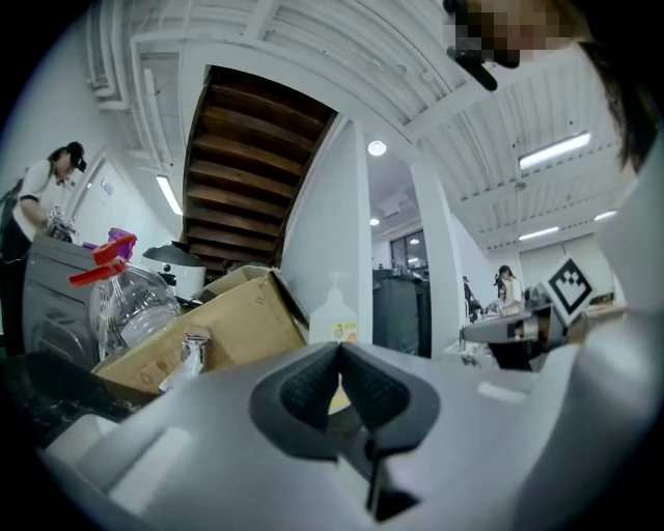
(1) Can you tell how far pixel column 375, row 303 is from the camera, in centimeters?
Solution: Approximately 100.3 centimeters
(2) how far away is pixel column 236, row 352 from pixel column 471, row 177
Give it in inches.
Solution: Approximately 128.2 inches
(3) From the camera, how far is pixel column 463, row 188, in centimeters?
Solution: Approximately 208.6 centimeters
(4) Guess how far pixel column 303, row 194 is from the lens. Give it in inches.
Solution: Approximately 77.7 inches
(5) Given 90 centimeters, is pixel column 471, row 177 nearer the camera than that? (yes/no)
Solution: No
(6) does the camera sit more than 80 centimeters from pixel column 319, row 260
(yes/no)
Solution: Yes
